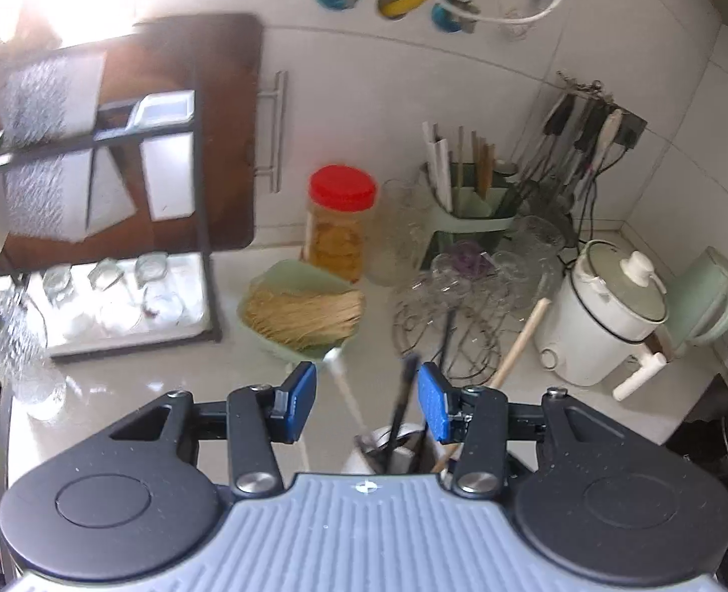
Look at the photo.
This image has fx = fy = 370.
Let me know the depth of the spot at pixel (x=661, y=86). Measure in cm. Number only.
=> 58.8
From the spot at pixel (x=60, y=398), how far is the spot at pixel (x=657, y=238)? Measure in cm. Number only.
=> 140.7
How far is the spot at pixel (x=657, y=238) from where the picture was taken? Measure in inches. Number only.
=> 34.5
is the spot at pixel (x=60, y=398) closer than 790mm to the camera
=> yes
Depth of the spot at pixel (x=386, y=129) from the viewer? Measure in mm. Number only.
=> 514
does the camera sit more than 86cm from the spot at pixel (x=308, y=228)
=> no
